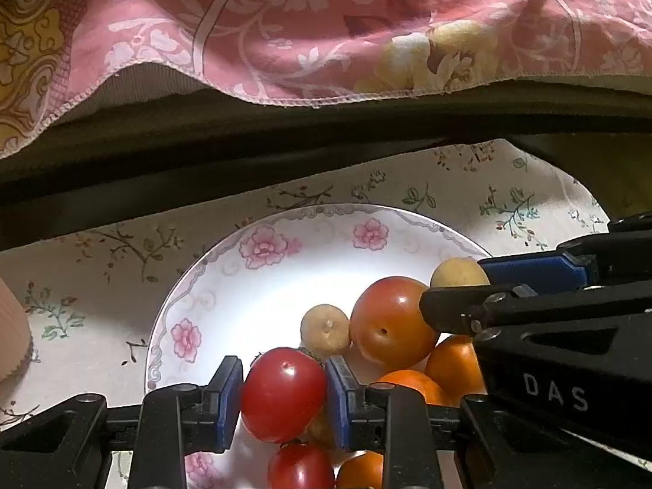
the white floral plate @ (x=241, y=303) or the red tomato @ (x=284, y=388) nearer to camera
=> red tomato
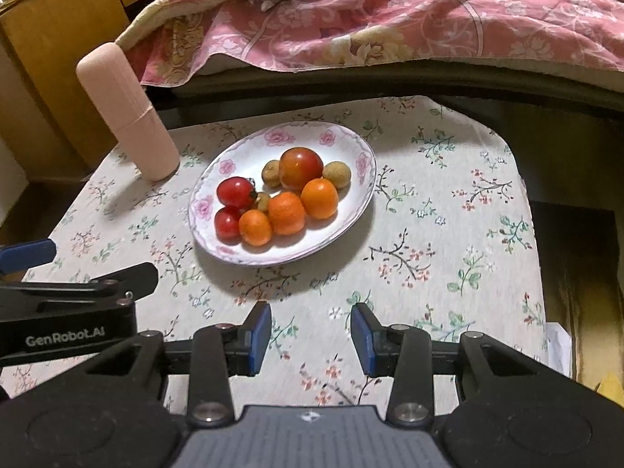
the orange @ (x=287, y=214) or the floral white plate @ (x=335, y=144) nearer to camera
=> orange
